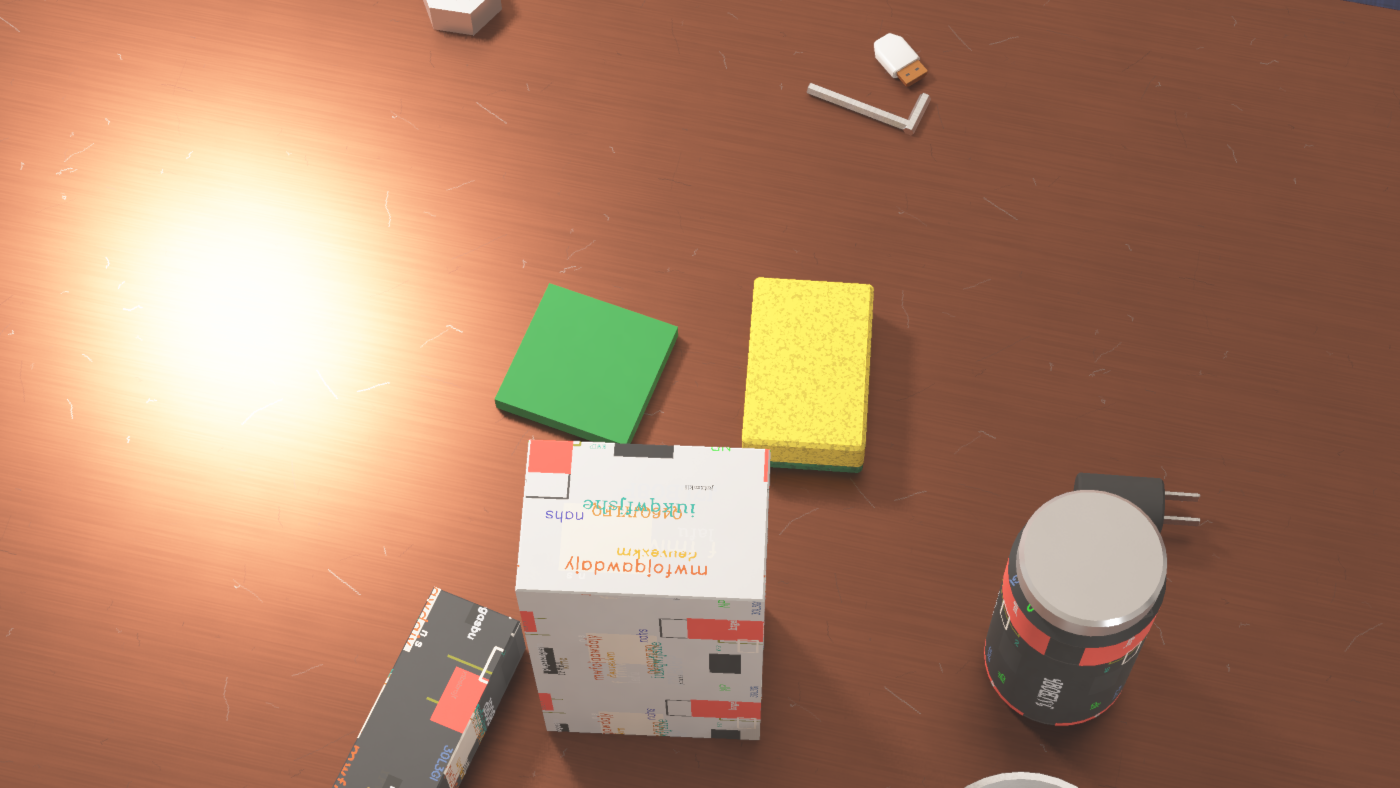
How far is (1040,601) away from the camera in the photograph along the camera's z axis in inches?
38.47

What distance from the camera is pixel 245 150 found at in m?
1.230

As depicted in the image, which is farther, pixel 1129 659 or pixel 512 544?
pixel 512 544

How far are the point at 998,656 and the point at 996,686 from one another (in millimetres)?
30

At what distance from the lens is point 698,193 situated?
121.5 centimetres

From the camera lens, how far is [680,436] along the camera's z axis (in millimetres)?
1155

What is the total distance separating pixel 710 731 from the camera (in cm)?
107.7

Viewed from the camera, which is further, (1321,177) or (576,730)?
(1321,177)

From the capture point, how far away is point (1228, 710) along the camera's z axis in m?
1.090

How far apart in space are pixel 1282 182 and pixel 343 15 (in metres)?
0.504

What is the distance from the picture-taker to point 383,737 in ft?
3.445

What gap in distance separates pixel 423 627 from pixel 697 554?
0.192 m

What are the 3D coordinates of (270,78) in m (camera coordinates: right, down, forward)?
(-0.228, -0.168, 1.249)

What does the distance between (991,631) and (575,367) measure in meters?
0.247

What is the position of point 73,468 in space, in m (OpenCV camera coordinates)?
(-0.306, 0.036, 1.151)

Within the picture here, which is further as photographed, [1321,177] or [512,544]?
[1321,177]

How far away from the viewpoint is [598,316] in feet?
3.850
